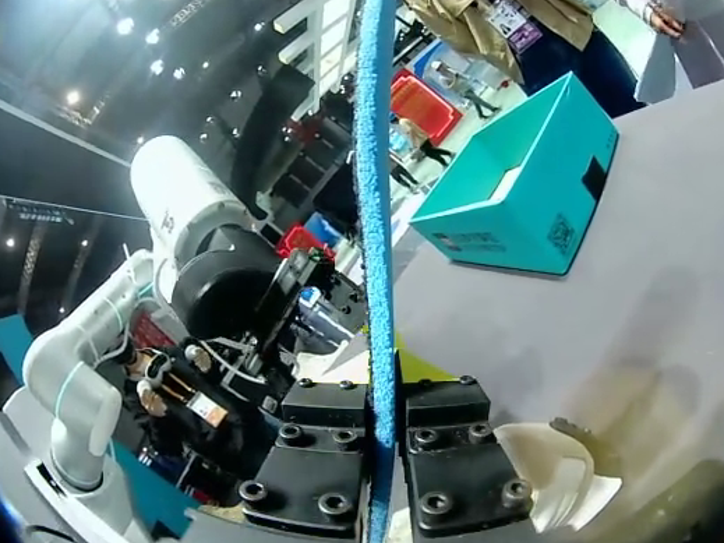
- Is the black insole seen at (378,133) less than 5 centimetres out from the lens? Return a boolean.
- False
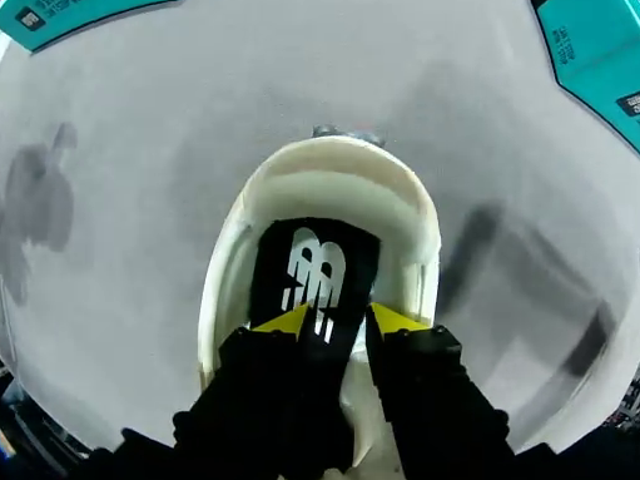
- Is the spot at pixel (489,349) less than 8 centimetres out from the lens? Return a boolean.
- False
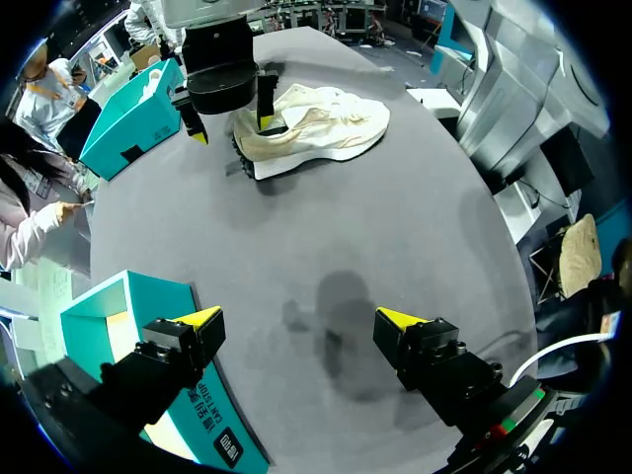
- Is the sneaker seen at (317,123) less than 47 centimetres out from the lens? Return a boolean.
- True
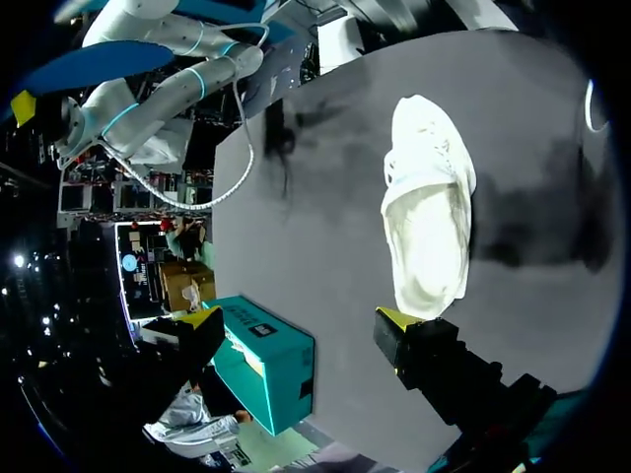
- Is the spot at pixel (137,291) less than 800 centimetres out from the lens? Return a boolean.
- True
